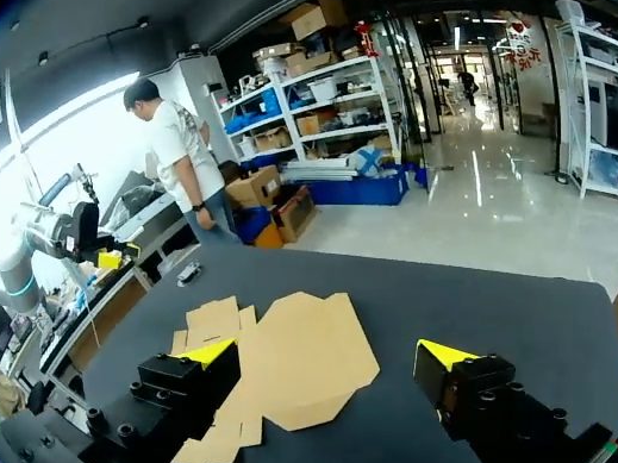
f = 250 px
please estimate depth for the box at (275, 360)
(Unit: centimeters)

around 36cm

The surface at (210, 51) vs the surface at (420, 191): how much deeper into the scene is the first? (Unit: centimeters)

around 60cm

From this vantage point, how far off is the surface at (256, 66)? (Unit: centimeters)

around 304cm

Distance from camera to the surface at (342, 125): does it exceed 100cm?

yes

So how much further back is the surface at (394, 76) than the surface at (187, 261), then? (Unit: centimeters)

around 136cm

